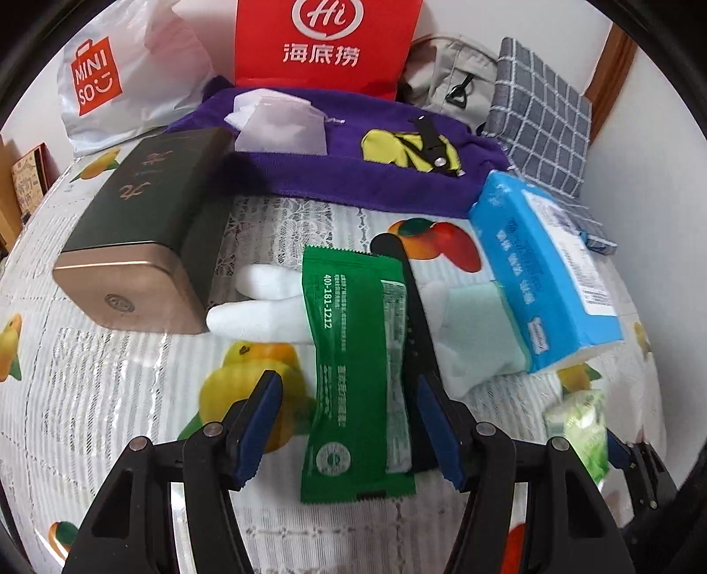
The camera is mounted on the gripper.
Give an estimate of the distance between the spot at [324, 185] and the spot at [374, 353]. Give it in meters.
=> 0.134 m.
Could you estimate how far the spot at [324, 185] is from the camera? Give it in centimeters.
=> 19.0 cm.
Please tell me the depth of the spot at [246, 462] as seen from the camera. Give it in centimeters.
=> 6.8 cm.
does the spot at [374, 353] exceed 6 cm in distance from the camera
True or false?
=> True.
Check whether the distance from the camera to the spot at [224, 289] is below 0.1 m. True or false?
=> False.
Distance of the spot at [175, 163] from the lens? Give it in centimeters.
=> 11.1 cm.
